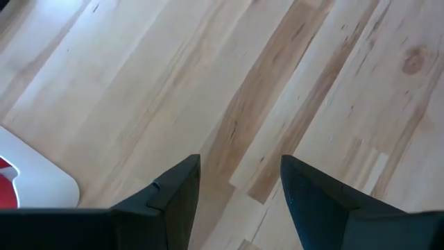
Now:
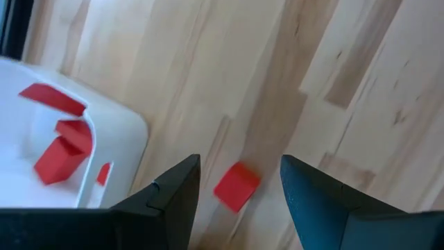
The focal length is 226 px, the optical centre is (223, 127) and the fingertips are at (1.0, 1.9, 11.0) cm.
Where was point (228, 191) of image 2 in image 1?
out of view
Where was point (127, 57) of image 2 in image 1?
[73, 121]
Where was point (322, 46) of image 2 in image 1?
[250, 149]
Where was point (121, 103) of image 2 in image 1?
[55, 162]
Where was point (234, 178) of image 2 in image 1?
out of view
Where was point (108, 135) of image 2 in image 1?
[35, 201]
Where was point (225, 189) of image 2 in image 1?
out of view
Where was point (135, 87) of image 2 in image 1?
[76, 149]
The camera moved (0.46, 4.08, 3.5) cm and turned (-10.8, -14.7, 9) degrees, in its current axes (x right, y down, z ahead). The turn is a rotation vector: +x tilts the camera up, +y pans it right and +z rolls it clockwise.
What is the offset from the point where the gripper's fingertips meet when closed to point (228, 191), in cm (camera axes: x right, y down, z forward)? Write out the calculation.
Match in image 1: out of view, so can't triangulate
Estimated depth ≈ 20.3 cm
Right of the camera = (x - centre x) · depth / focal length = (228 - 223) · 20.3 / 226 = 0.4 cm
Down from the camera = (y - centre y) · depth / focal length = (191 - 127) · 20.3 / 226 = 5.7 cm
From the fingertips = (right, down, depth) - fingertips = (0.4, 5.7, 20.3) - (1.0, 1.9, 11.0) = (-0.6, 3.8, 9.3) cm
If I closed now, would that point be between the fingertips? no
